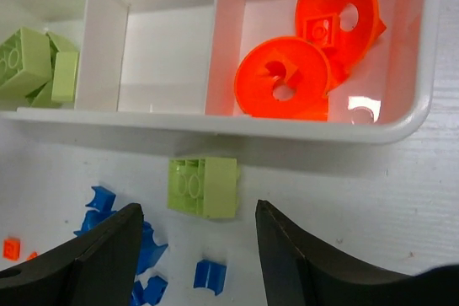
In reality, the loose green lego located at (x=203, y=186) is 3.1 cm wide.
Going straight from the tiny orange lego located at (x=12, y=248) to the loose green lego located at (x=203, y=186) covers 19.8 cm.
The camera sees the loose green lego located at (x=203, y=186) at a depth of 18.2 cm.
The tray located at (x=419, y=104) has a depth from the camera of 10.7 cm.
